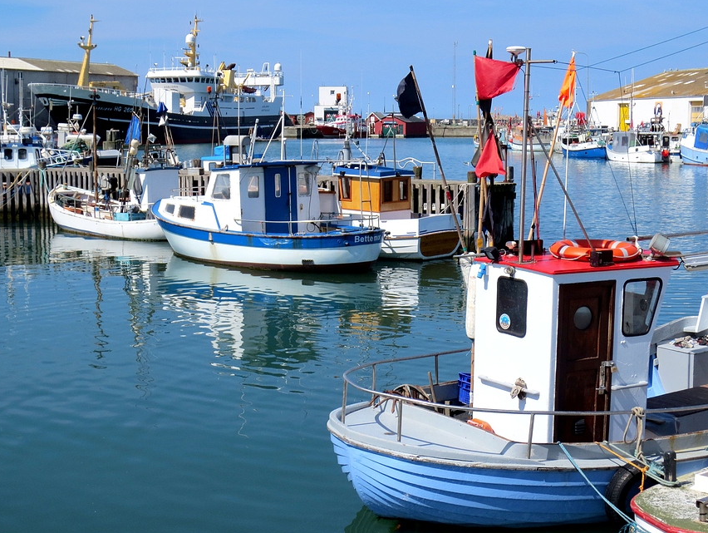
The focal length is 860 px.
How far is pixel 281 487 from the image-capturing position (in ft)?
33.9

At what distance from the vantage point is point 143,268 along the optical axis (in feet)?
88.0

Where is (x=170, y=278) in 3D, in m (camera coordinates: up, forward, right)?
(-0.34, 25.22, -5.38)

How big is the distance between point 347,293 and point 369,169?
23.5 feet

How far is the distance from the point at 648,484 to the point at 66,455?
7.42 meters

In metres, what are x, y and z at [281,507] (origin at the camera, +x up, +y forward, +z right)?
(-2.75, 9.81, -0.83)

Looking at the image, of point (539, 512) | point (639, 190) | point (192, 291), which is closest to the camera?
point (539, 512)

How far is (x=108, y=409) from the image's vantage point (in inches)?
522

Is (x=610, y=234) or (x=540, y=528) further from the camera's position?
(x=610, y=234)

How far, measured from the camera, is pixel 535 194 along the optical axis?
1010 centimetres

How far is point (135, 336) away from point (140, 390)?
398 cm

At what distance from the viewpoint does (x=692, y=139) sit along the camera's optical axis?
258ft

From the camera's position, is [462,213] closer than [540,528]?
No

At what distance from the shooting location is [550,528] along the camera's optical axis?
8.94 meters

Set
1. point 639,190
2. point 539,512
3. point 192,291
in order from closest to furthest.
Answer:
point 539,512
point 192,291
point 639,190

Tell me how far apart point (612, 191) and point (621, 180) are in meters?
11.6

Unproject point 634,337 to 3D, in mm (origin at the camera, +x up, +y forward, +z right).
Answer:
(-751, 9102, 2981)

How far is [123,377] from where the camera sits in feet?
49.1

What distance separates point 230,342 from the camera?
17.3 meters

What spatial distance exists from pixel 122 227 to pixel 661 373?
80.6 ft

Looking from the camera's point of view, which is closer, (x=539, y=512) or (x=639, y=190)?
(x=539, y=512)

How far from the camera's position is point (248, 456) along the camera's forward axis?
37.1 feet

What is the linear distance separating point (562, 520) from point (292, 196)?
18.4 metres
